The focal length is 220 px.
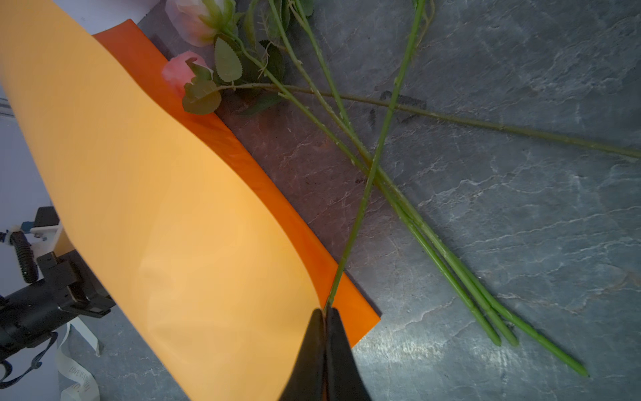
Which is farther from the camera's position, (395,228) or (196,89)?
(196,89)

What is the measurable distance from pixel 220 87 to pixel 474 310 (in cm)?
31.5

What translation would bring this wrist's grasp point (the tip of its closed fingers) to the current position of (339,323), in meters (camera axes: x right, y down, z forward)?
(0.007, -0.006, -0.012)

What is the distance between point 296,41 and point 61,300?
1.174 feet

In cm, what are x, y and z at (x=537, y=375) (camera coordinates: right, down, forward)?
(15.1, 12.0, 15.8)

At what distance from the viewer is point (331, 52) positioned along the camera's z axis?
0.764 feet

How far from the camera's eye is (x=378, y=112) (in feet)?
0.69

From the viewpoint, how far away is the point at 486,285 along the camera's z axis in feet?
0.56

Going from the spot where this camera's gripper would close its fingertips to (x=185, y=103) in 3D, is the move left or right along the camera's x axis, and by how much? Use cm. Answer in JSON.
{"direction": "left", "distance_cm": 14.9}

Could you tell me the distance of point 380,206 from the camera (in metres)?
0.21

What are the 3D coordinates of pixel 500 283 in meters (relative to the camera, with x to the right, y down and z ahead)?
(0.133, 0.063, 0.168)

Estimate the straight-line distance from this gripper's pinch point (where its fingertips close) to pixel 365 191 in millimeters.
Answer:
135

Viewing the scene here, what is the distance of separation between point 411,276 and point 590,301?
0.362 feet

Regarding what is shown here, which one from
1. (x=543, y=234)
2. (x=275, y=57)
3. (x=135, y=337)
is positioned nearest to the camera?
(x=543, y=234)

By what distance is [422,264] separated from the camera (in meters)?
0.19

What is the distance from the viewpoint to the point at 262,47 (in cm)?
24.4

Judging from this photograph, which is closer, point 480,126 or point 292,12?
point 480,126

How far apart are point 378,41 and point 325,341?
0.23 m

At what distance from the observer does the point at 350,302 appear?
20.6cm

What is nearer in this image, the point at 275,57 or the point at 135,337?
the point at 275,57

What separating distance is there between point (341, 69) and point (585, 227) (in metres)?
0.22

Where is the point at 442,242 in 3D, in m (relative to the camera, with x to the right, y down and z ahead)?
(0.098, 0.038, 0.185)

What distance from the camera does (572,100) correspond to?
6.02 inches

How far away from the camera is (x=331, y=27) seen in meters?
0.23

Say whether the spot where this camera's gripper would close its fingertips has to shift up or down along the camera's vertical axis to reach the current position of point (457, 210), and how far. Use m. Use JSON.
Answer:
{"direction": "up", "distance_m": 0.038}

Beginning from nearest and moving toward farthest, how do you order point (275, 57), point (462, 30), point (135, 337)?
1. point (462, 30)
2. point (275, 57)
3. point (135, 337)
